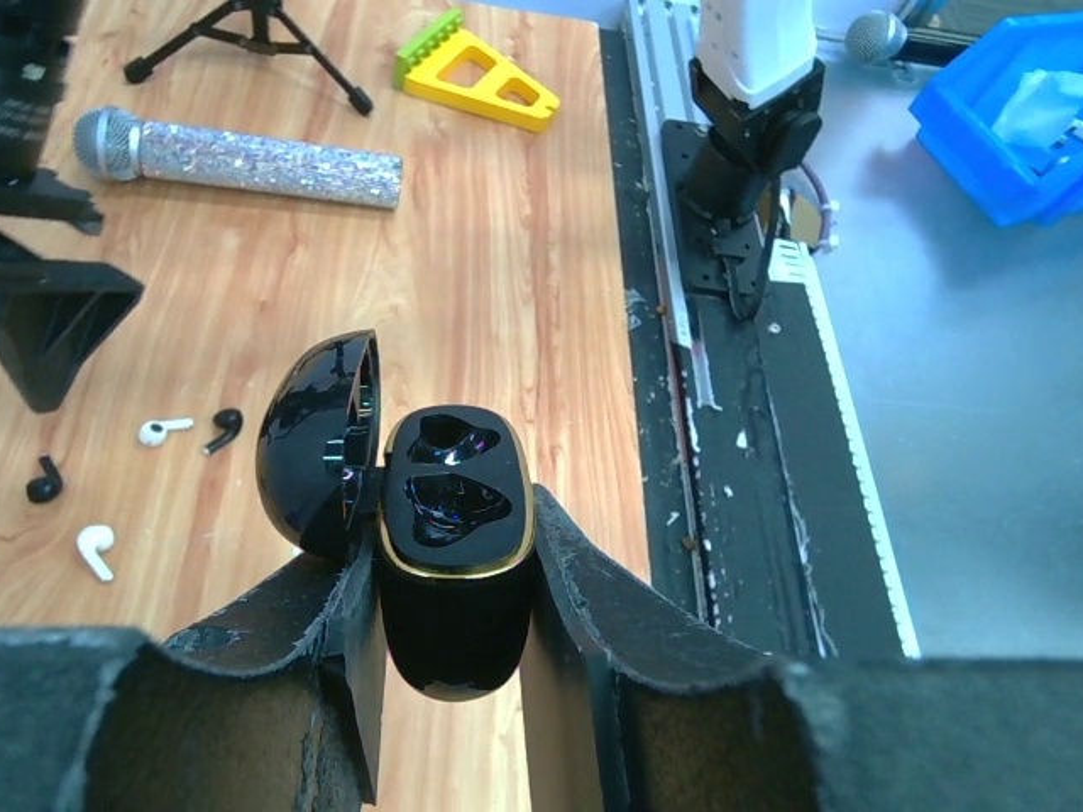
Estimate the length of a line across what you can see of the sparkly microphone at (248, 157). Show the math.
Real size ≈ 22.6 cm
Edges: (75, 140), (400, 173)
Apparent size = √((400 − 75)² + (173 − 140)²) = 327 px
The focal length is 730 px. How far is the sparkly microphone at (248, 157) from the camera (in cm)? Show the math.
Distance from the camera = focal length × real size / apparent size = 730 × 22.6 / 327 = 50.5 cm
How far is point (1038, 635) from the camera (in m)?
0.459
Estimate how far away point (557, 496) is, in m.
0.462
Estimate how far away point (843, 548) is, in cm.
47.0
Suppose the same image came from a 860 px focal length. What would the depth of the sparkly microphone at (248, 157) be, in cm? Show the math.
Distance from the camera = focal length × real size / apparent size = 860 × 22.6 / 327 = 59.4 cm
